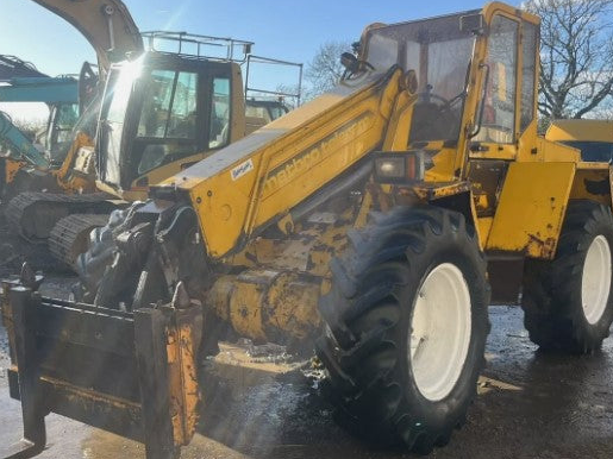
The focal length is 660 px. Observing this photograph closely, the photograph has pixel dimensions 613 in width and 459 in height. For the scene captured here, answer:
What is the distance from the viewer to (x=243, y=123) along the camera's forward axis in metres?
8.91

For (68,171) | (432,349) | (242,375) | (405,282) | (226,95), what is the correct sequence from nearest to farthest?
(405,282) → (432,349) → (242,375) → (226,95) → (68,171)

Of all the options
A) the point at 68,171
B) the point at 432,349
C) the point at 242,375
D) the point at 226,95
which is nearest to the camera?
the point at 432,349

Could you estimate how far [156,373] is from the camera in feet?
9.29

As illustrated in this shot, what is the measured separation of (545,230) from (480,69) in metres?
1.52

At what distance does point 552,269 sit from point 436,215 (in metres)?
2.37

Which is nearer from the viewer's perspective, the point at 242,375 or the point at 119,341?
the point at 119,341

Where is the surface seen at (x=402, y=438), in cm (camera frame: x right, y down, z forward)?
(52, 114, 359)

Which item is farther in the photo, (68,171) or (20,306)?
(68,171)

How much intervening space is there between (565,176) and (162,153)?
474 centimetres

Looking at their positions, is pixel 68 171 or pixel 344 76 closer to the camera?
pixel 344 76

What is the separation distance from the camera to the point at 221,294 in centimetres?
396

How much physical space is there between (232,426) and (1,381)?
206 centimetres

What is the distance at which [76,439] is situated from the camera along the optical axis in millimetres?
3963

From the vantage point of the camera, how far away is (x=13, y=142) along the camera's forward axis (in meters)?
15.5

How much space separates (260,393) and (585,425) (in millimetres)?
2236

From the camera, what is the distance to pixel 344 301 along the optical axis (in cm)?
350

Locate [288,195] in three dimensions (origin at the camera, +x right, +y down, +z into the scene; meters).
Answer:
(-0.12, -0.22, 4.24)

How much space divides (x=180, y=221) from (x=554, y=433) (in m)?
2.75

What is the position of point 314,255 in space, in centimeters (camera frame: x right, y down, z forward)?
(5, 16, 413)

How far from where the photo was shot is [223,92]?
8669 mm

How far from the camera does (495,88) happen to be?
5.21 meters

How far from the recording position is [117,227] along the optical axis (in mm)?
4249
